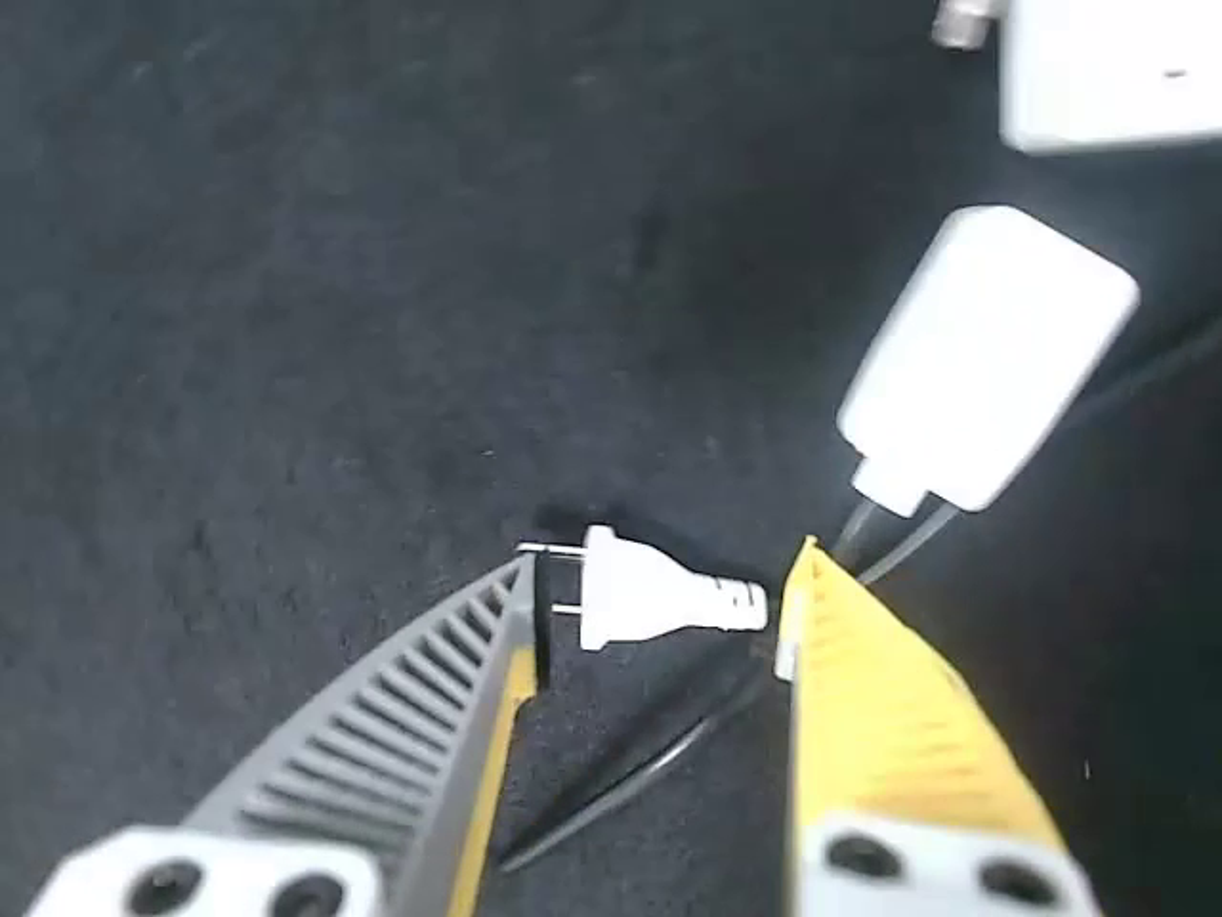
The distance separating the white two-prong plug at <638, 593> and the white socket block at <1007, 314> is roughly 8.6 cm.
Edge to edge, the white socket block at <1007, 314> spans 3.4 cm.
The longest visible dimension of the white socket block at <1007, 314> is 5.7 cm.
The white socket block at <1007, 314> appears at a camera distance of 15.2 cm.
